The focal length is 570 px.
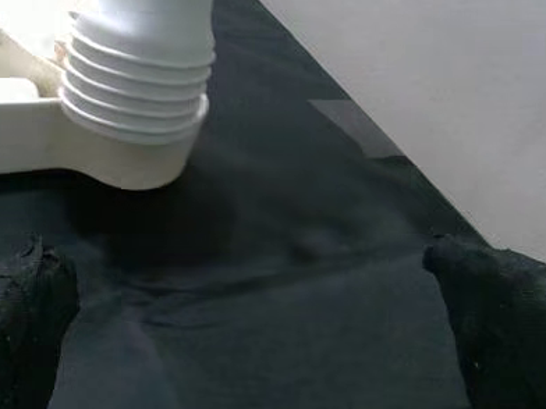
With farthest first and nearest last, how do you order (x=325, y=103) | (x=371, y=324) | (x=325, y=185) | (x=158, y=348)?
(x=325, y=103) > (x=325, y=185) > (x=371, y=324) > (x=158, y=348)

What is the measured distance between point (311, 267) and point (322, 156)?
10.3cm

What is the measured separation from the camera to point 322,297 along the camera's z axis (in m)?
0.246

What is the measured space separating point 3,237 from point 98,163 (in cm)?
4.6

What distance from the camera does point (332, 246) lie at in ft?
0.910

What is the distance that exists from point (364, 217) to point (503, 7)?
235mm

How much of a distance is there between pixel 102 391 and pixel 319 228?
0.146 m

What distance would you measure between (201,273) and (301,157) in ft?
0.418

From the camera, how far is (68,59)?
199 millimetres

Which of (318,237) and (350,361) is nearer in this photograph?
(350,361)

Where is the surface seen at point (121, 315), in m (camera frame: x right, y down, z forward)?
(-0.052, 0.039, 0.192)

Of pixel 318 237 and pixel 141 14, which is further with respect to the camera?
pixel 318 237

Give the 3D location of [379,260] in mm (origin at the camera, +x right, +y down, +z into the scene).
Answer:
(52, 28, 283)

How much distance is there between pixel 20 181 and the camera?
212mm

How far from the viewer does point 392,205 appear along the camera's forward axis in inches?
13.17

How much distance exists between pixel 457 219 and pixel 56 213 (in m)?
0.245

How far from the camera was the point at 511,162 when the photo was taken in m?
0.456

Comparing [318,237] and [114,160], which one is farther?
[318,237]

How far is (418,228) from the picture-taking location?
0.325 meters

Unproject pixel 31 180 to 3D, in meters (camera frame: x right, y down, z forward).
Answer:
(-0.096, -0.010, 0.216)

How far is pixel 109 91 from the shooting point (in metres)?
0.196

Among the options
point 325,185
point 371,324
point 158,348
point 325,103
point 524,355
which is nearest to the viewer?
point 524,355

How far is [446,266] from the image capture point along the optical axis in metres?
0.101
